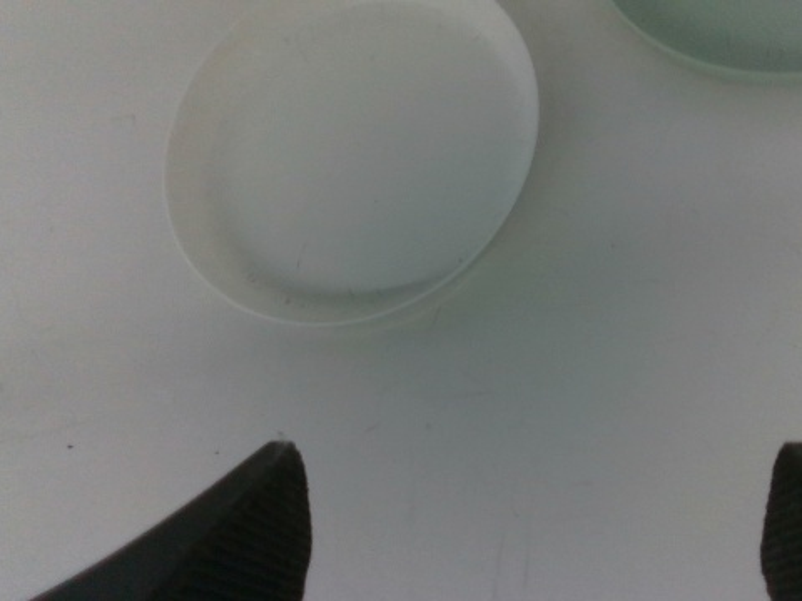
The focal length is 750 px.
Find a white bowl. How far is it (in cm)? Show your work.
Location: (356, 159)
Edge pixels: (167, 162), (532, 162)
Size in the image = 532 - 167 = 365 px
Physical size ≈ 18.6 cm
Distance = focal length * physical size / size in the image = 750 * 18.6 / 365 = 38.2 cm
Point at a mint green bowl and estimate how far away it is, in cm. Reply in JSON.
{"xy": [789, 30], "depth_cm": 34.3}
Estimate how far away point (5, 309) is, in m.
0.385
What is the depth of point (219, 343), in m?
0.358
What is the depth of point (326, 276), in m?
0.354
